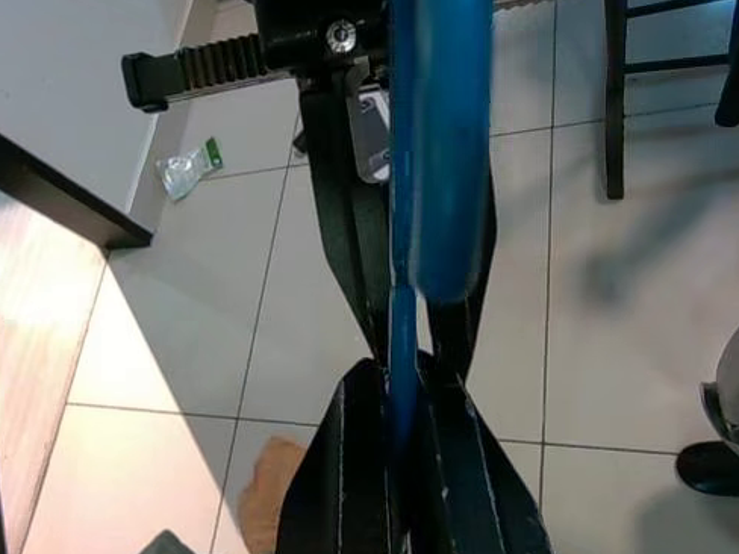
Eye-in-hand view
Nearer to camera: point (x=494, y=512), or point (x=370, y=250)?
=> Point (x=494, y=512)
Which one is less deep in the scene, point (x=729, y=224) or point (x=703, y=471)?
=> Point (x=703, y=471)
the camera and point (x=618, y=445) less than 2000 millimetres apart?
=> Yes
